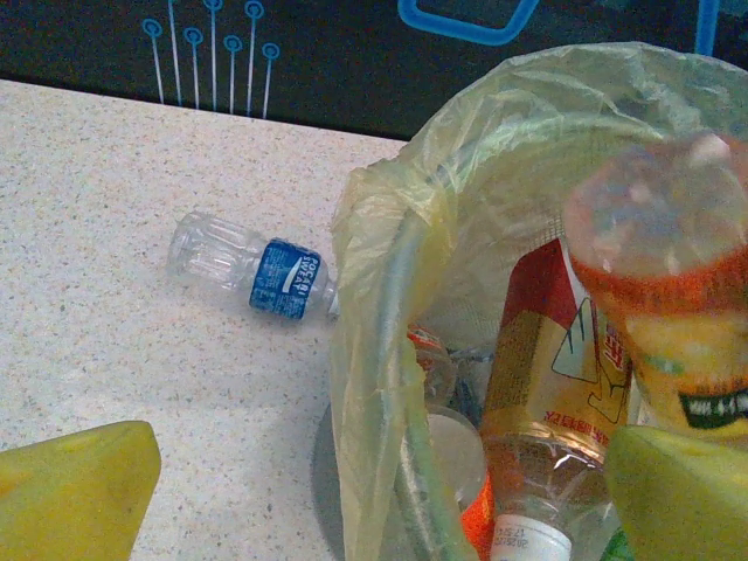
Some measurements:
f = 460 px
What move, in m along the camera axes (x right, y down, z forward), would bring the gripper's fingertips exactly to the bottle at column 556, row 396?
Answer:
(0.081, 0.019, 0.111)
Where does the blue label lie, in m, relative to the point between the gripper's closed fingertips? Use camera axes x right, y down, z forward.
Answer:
(-0.073, -0.039, 0.283)
